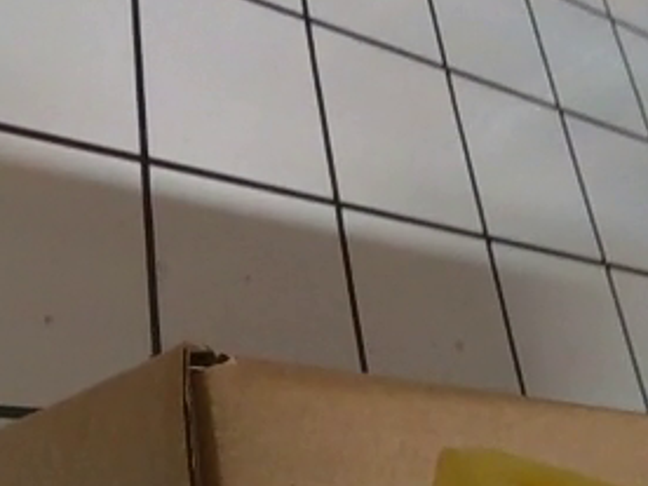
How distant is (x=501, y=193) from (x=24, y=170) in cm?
27.5

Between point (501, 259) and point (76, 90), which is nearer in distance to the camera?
point (76, 90)

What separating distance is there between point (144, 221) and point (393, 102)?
0.582 ft

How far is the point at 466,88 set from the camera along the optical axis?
0.524 metres

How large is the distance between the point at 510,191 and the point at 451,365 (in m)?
0.124

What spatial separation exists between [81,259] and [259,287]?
0.257ft

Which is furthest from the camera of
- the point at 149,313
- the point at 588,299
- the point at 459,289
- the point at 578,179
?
the point at 578,179

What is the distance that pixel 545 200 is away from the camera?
534 mm

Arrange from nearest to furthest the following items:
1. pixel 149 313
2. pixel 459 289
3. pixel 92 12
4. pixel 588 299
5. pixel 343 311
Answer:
pixel 149 313, pixel 92 12, pixel 343 311, pixel 459 289, pixel 588 299

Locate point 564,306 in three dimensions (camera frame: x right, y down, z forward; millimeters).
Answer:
(121, 31, 506)

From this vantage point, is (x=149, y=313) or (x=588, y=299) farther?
(x=588, y=299)

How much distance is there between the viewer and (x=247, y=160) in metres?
0.391

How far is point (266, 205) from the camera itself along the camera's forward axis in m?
0.389

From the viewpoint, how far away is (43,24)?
344 millimetres

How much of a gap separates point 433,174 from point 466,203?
0.023 meters

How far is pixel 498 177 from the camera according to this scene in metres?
0.512

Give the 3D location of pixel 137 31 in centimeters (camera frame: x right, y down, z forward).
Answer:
(-7.7, -8.8, 37.5)

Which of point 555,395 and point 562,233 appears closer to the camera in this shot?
point 555,395

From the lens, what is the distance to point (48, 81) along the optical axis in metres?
0.336

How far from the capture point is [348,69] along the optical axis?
461 millimetres

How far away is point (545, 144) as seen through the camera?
0.558 metres

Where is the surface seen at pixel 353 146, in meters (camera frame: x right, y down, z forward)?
(0.013, -0.045, 0.441)

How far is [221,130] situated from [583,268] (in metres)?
0.239
